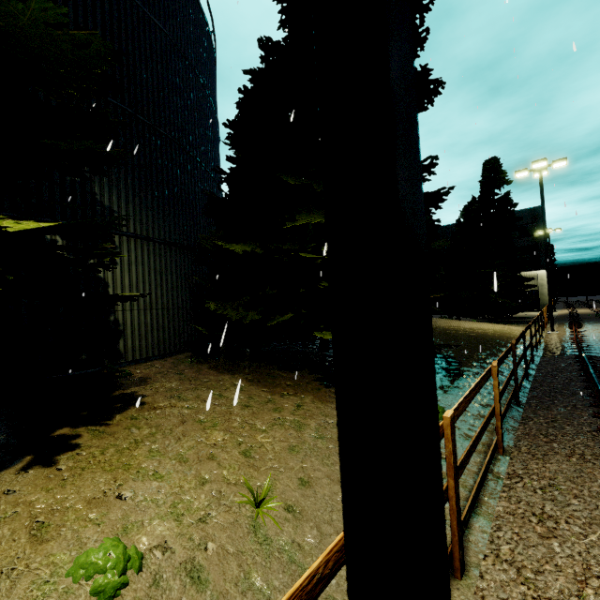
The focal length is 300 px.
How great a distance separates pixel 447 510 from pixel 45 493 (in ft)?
13.6

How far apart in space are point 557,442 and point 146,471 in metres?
5.96

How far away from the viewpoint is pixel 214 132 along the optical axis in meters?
11.9

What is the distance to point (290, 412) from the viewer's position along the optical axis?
5227 mm

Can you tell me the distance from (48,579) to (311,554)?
2.07 meters

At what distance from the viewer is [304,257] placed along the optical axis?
300 inches

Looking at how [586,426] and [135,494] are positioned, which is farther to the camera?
[586,426]

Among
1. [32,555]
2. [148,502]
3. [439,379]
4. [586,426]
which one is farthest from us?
[439,379]

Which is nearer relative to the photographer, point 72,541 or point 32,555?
point 32,555

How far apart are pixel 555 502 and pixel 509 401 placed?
9.19 ft

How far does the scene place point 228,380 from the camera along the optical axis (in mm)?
6578

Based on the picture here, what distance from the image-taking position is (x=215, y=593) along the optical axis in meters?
2.38

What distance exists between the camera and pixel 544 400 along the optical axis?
262 inches

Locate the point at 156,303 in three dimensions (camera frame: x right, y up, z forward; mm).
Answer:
(-3736, -85, 7789)

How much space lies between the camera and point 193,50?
1015 centimetres

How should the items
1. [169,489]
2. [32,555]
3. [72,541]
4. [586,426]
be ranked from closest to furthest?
[32,555] → [72,541] → [169,489] → [586,426]

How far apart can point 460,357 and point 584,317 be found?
85.1 feet

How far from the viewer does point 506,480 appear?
3957mm

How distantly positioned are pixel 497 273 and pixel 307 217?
2468 cm

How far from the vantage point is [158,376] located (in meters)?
6.44

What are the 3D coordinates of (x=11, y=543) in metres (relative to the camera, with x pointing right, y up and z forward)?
(-2.22, -1.87, 2.31)

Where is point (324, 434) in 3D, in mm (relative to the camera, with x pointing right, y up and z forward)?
(382, -2071, 4617)

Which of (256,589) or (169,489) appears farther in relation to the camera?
(169,489)
